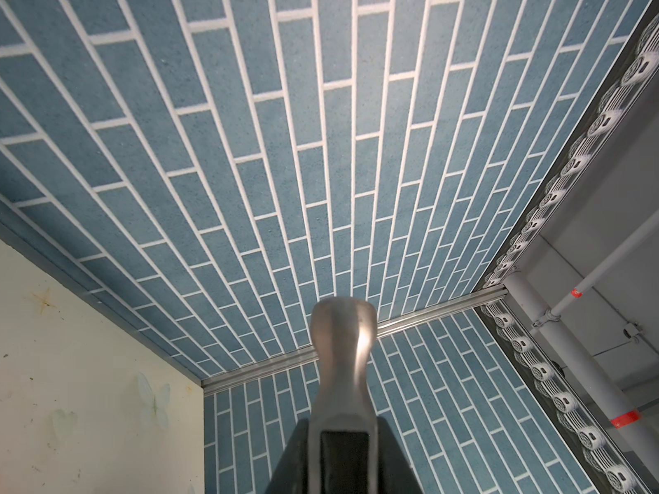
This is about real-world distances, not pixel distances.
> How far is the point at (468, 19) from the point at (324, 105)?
Looks like 6.7 in.
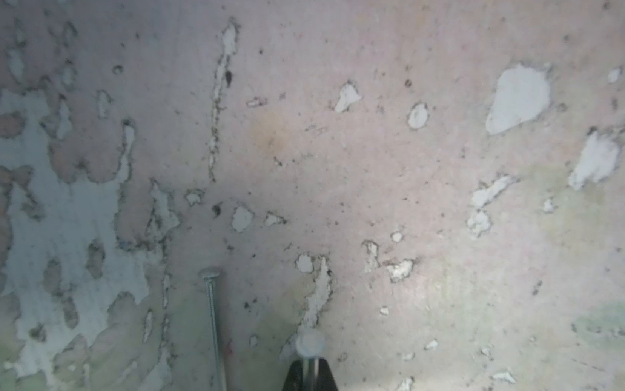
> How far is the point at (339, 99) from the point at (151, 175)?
Looks like 2.4 in.
